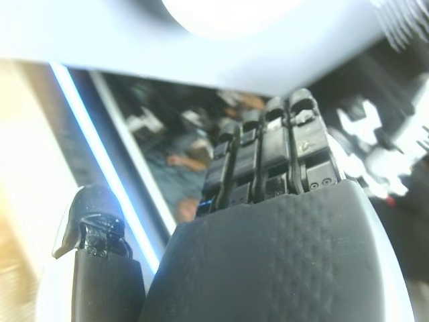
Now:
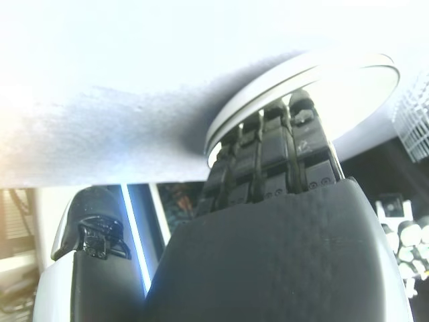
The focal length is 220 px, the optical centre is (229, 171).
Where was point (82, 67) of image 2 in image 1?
out of view
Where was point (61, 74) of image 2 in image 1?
out of view
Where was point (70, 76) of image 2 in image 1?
out of view
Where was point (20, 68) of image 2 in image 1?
out of view
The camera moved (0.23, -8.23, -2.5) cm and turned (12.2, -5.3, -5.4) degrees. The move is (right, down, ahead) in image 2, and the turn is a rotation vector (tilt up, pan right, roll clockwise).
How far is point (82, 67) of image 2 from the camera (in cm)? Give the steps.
Match in image 1: out of view, so can't triangulate
Estimated depth: about 11.5 cm
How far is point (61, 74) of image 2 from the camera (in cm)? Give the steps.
Match in image 1: out of view, so can't triangulate
Estimated depth: about 11.4 cm
